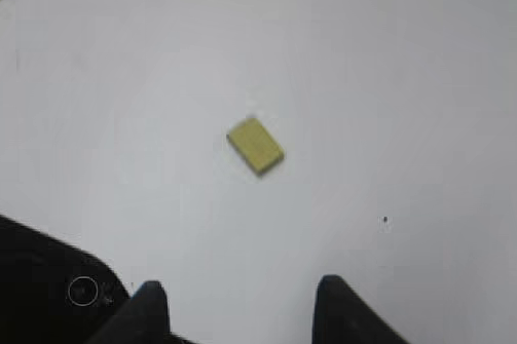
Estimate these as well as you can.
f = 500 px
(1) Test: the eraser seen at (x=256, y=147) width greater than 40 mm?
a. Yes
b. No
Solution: b. No
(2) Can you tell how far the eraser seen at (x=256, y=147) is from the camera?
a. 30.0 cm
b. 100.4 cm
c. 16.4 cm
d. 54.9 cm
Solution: a. 30.0 cm
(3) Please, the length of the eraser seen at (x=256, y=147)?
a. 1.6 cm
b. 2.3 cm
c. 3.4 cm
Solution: c. 3.4 cm
